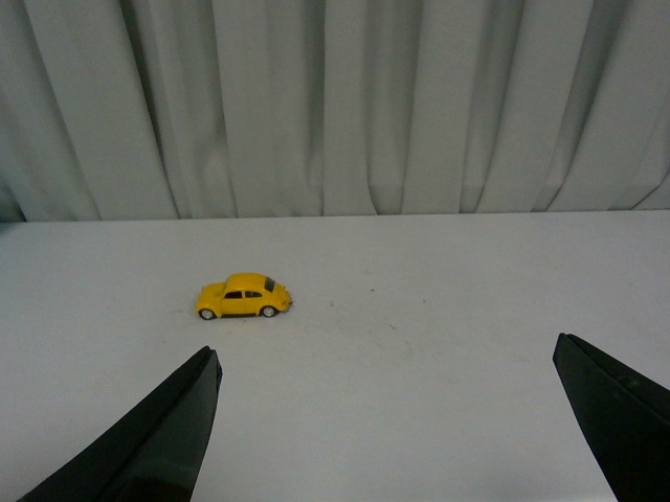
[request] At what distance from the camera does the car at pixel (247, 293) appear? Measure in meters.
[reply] It's 0.475 m away.
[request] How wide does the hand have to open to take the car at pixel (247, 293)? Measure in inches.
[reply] About 1.9 in.
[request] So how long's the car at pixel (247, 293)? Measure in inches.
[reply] I'd guess 4.1 in.
